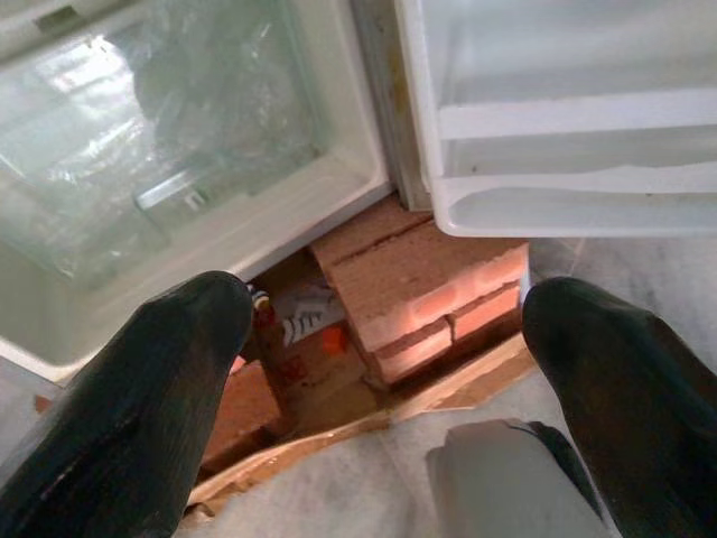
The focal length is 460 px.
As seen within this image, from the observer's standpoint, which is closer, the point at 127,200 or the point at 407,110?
the point at 407,110

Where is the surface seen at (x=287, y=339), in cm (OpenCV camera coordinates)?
(-10.9, 10.4, 68.6)

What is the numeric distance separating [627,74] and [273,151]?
0.352 meters

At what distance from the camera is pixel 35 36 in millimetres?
345

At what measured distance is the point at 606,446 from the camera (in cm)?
7.5

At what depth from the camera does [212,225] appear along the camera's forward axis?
0.532 meters

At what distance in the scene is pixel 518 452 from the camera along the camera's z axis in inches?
8.45

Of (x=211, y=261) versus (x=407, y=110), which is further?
(x=211, y=261)

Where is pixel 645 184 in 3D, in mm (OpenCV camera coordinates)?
(194, -58, 309)

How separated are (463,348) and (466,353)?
1.4 cm

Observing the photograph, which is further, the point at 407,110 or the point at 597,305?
the point at 407,110

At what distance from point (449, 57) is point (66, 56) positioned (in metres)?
0.305

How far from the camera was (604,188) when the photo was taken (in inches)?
12.62

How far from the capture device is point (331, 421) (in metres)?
0.597

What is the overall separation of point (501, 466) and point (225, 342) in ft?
0.548

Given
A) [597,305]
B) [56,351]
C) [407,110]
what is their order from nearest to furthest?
[597,305] < [407,110] < [56,351]

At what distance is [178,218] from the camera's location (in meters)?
0.522

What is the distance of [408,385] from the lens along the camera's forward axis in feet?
1.847

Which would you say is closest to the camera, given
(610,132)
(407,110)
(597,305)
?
(597,305)

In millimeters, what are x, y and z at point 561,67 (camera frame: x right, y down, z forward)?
(142, -143, 321)

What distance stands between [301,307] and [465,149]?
0.443 m

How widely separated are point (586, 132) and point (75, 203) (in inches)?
18.34

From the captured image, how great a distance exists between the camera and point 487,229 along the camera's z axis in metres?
0.374
